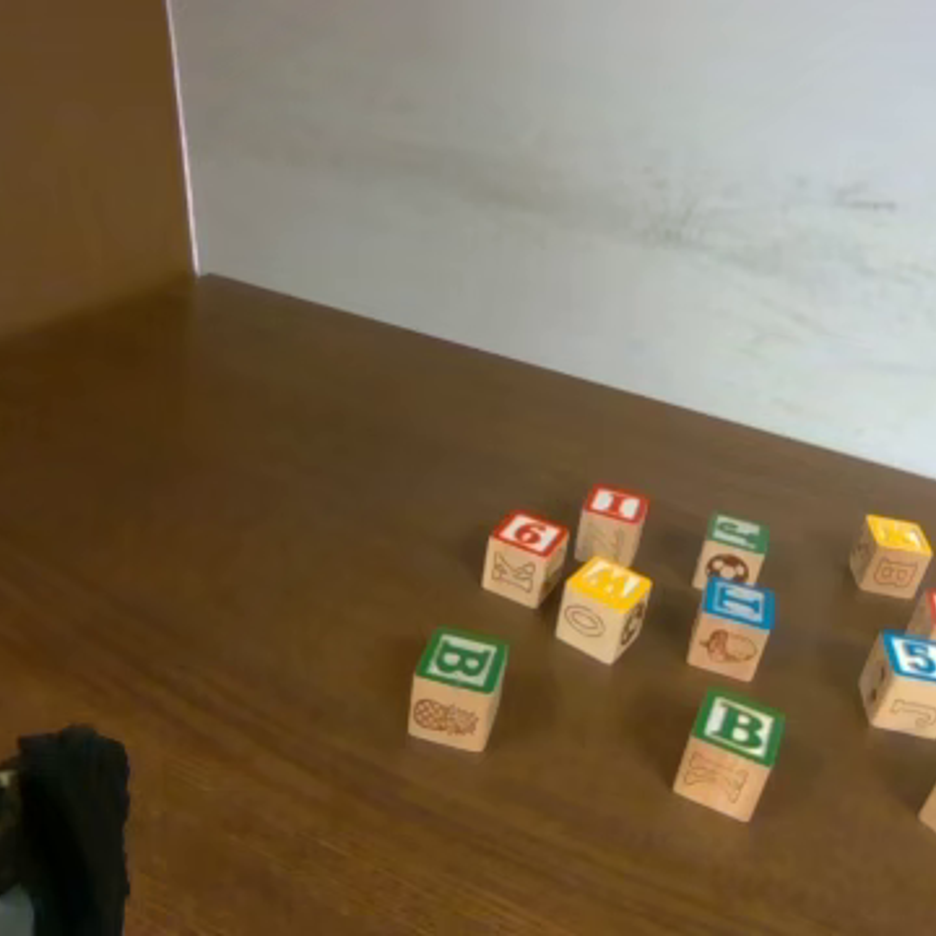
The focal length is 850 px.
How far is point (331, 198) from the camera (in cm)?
67.8
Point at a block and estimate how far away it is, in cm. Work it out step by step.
Location: (729, 757)
Endpoints: (709, 805), (751, 701)
Size in pixels = √((751 - 709)² + (805 - 701)²) = 112 px
Real size ≈ 4.1 cm
Depth = focal length × real size / size in pixels = 850 × 4.1 / 112 = 31.1 cm
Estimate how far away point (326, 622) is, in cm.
37.4
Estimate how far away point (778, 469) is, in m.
0.576
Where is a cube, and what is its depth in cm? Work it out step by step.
Location: (913, 677)
Endpoints: (899, 728), (923, 640)
Size in pixels = √((923 - 899)² + (728 - 640)²) = 91 px
Real size ≈ 4.0 cm
Depth = focal length × real size / size in pixels = 850 × 4.0 / 91 = 37.4 cm
